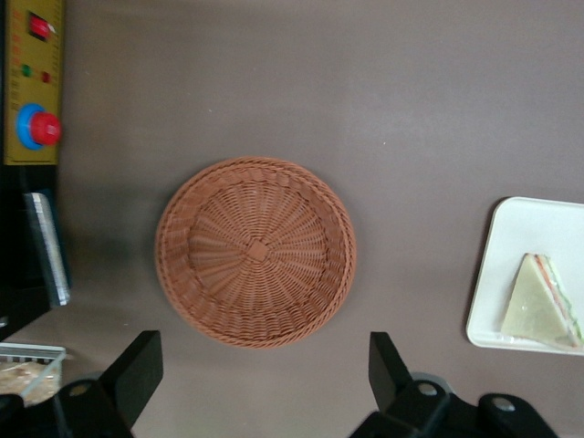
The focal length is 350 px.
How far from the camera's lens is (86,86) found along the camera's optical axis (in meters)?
0.511

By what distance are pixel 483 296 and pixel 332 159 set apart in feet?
1.146

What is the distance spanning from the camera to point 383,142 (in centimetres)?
54.4

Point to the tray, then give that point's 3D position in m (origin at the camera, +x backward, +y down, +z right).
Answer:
[511,265], at (-0.591, 0.071, 0.365)

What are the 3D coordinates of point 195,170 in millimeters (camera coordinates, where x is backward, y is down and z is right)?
(-542, -82, -151)

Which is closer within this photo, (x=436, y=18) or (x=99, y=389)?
(x=99, y=389)

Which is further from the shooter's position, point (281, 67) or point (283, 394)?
point (283, 394)

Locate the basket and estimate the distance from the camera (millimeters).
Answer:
(255,253), 556 millimeters

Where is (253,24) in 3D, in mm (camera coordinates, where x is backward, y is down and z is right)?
(-503, -285, -59)

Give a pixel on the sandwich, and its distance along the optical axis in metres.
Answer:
(541, 303), 0.606 metres

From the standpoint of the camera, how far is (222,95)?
1.710ft

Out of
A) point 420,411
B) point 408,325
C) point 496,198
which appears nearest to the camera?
point 420,411

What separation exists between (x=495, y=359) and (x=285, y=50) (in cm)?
63.3

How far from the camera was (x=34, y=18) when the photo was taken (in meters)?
0.434

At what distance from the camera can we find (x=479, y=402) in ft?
0.333

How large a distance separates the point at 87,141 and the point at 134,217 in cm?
13.1

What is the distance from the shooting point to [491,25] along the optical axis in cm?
51.5

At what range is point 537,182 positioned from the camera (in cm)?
56.6

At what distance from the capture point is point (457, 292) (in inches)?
23.68

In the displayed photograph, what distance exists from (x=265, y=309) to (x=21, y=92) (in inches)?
17.34
